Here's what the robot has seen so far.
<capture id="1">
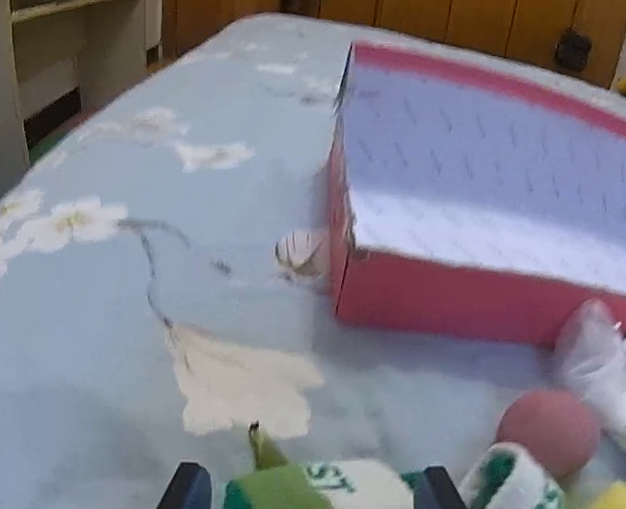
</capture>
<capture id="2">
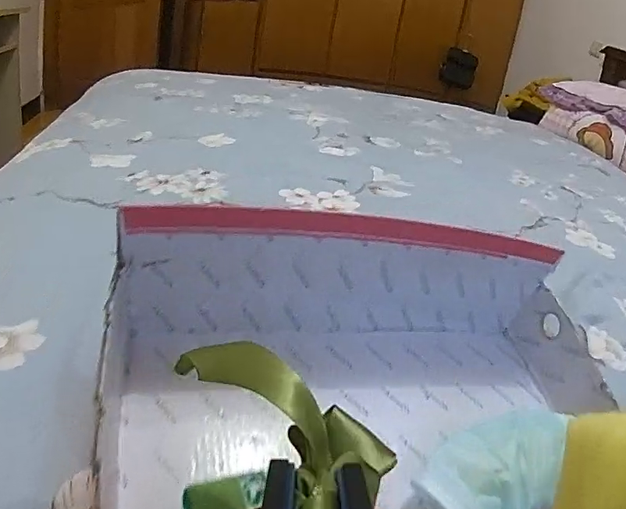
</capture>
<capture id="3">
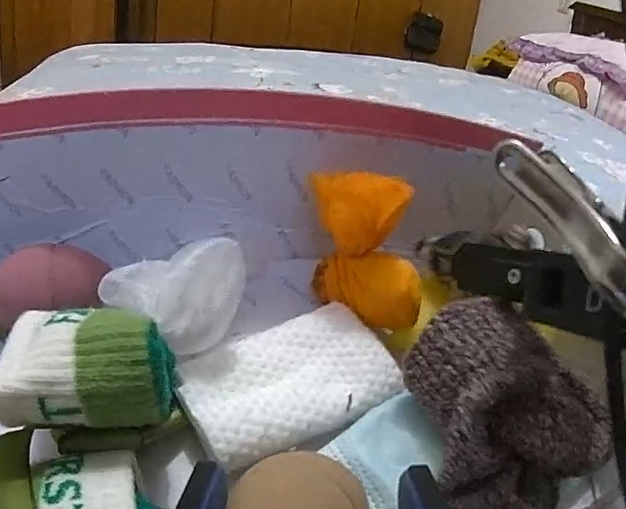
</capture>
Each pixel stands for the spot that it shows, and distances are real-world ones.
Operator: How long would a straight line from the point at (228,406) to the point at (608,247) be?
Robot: Straight-line distance, the point at (228,406) to the point at (608,247): 12.2 centimeters.
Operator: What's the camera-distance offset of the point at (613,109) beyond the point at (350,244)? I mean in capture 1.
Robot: The difference in camera distance, the point at (613,109) minus the point at (350,244), is 87.0 centimeters.
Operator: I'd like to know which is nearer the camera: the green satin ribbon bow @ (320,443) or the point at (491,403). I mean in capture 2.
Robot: The nearer to the camera, of the green satin ribbon bow @ (320,443) and the point at (491,403), is the green satin ribbon bow @ (320,443).
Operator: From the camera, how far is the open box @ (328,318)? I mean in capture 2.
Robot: The estimated depth of the open box @ (328,318) from the camera is 30.8 centimeters.
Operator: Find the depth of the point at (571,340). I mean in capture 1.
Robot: The point at (571,340) sits 20.3 centimeters from the camera.
